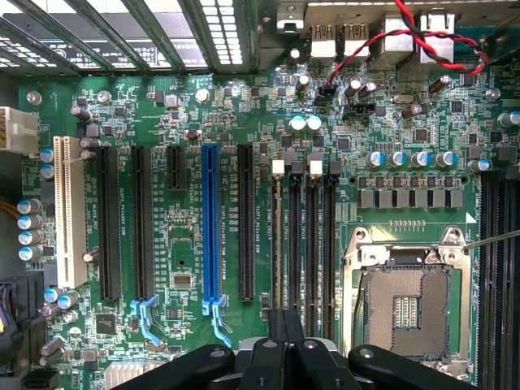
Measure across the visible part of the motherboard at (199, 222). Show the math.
True size ≈ 27.1 cm
Edges: (20, 226), (479, 217)
Size in pixels = √((479 − 20)² + (226 − 217)²) = 459 px
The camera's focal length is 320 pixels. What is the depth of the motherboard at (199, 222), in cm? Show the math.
Distance from the camera = focal length × true size / size in pixels = 320 × 27.1 / 459 = 18.9 cm
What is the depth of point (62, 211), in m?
0.177
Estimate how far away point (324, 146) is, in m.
0.190
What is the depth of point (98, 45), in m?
0.187
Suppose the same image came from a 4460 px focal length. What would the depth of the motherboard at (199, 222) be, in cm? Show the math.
Distance from the camera = focal length × true size / size in pixels = 4460 × 27.1 / 459 = 263.3 cm
